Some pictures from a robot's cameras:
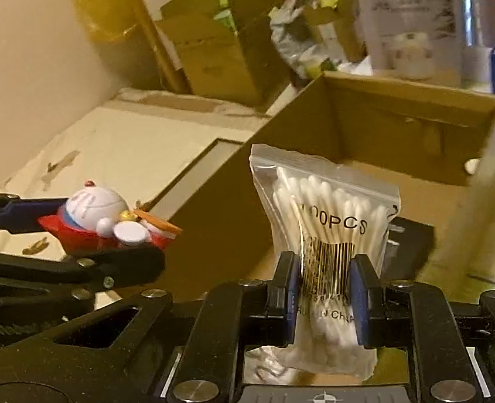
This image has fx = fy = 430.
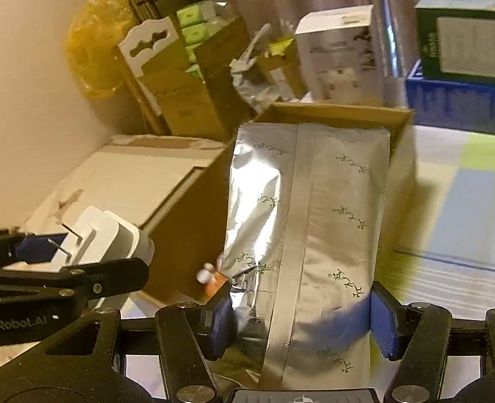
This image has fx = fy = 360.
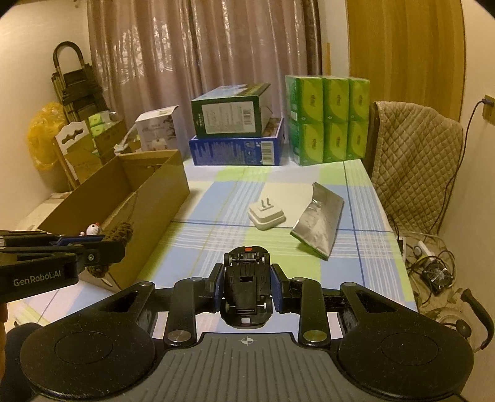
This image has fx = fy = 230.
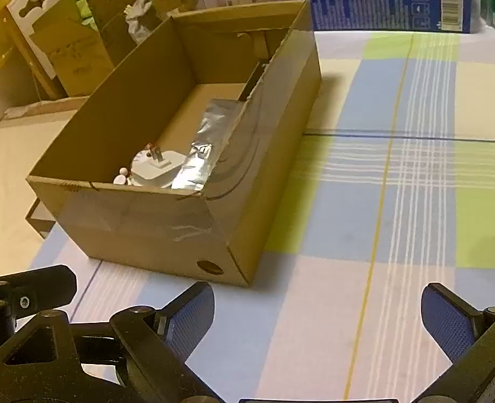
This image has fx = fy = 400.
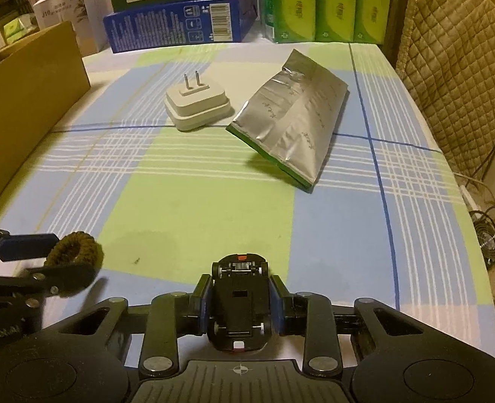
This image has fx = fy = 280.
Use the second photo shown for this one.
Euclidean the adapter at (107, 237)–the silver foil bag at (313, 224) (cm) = 11.3
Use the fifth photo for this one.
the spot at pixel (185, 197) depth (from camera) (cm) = 22.1
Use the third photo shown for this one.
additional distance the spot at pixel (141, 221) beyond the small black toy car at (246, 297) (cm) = 28.0
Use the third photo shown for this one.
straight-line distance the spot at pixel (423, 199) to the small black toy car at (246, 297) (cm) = 92.3
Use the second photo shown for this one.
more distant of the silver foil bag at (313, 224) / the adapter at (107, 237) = adapter
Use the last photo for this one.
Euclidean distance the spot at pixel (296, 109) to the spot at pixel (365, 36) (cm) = 38.5
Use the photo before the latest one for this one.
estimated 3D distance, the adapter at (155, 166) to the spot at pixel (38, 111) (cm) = 125.7
